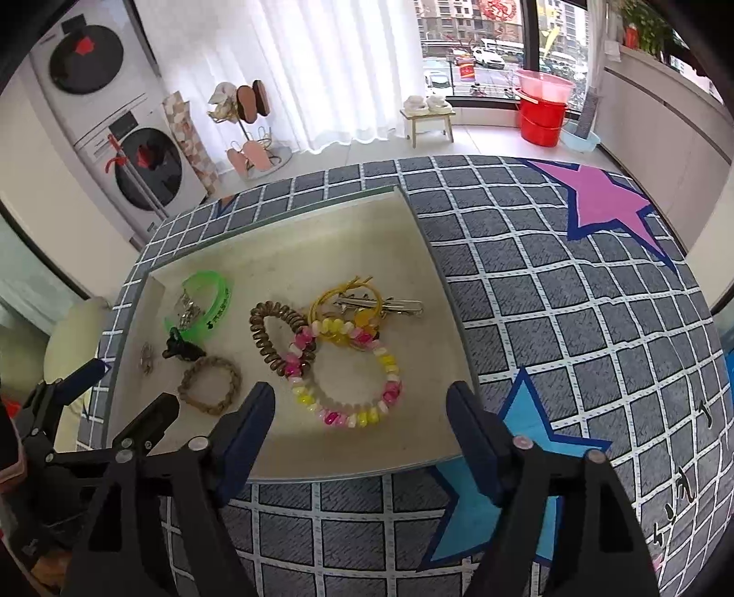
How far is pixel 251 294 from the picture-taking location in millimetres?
233

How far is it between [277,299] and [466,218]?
0.18 meters

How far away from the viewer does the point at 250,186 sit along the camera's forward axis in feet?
4.90

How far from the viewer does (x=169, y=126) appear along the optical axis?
1.10m

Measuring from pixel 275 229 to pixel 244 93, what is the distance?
4.847ft

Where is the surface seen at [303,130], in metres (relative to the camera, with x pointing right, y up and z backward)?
(-0.351, 1.139, -1.466)

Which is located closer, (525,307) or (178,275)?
(525,307)

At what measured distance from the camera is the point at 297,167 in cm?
150.2

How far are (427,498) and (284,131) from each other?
190.9cm

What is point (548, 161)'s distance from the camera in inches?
10.33

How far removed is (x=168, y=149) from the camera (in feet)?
3.80

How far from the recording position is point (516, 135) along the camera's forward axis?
1.30 m

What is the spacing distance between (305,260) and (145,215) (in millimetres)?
1419

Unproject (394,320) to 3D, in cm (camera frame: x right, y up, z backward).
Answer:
(2.4, -0.5, -19.2)

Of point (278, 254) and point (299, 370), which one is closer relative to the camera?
point (299, 370)

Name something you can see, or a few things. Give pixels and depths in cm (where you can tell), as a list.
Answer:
- pink-and-yellow bead bracelet (349, 372)
- grey grid cloth (574, 322): 16.2 cm
- green bangle (220, 285)
- silver clip (386, 303): 19.1 cm
- braided tan bracelet (211, 384)
- cream tray (413, 257)

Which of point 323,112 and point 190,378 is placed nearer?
point 190,378

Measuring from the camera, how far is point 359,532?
126mm
